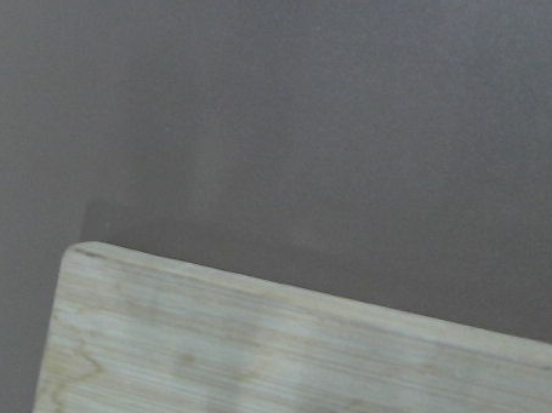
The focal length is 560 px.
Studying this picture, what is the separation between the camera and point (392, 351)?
0.502 ft

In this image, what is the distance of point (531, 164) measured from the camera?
16.8 cm

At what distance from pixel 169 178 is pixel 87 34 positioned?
0.056 m

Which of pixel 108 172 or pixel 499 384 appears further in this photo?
pixel 108 172

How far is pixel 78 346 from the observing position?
0.164m

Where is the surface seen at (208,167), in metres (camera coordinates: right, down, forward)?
(-0.022, -0.013, 0.181)

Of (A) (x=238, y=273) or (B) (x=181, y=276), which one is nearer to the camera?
(B) (x=181, y=276)

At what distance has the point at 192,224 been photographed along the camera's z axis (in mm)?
182

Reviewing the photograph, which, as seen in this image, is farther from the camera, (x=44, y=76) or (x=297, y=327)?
(x=44, y=76)

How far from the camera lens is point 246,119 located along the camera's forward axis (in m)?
0.179

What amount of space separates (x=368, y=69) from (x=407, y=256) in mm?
59

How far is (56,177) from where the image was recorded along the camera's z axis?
189mm

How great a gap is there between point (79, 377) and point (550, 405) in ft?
0.425

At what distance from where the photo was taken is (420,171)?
0.566 ft

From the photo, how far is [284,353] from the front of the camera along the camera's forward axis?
156 millimetres

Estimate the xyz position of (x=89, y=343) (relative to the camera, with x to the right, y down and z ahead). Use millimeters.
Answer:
(-54, 40, 164)

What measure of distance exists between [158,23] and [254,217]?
7.1cm

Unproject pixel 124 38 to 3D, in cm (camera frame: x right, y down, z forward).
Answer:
(-5.0, -5.6, 18.5)

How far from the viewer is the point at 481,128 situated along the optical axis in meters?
0.170

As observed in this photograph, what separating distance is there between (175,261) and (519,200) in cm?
10.5

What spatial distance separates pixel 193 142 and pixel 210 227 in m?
0.028
